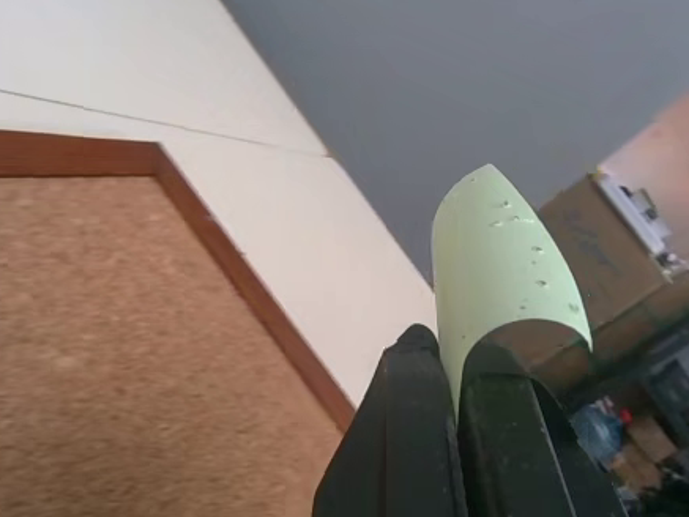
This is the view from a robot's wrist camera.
The real-world distance between the surface at x=346, y=185 and the surface at x=497, y=420 is approximately 18.2 inches.
The real-world distance between the surface at x=424, y=377 and the green note at x=502, y=267 is approximately 1.0 inches.
The real-world distance between the surface at x=109, y=188 and the surface at x=120, y=126 is approximately 2.9 inches.
The real-world distance between the surface at x=41, y=174 and the surface at x=497, y=377 is approximately 7.3 inches.
Looking through the camera, the green note at x=502, y=267 is about 3.5 inches away.
Between the surface at x=109, y=188 and the surface at x=346, y=185, the lens is nearest to the surface at x=109, y=188.
